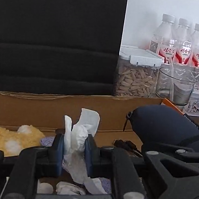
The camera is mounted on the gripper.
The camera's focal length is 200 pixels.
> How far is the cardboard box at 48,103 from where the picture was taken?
30.9 cm
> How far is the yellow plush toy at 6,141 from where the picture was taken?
19.4 cm
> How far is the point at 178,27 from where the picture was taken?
50.1 cm
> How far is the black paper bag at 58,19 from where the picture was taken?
33.8 cm
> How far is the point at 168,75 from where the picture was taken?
43.4 cm
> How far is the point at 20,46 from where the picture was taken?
34.0 cm
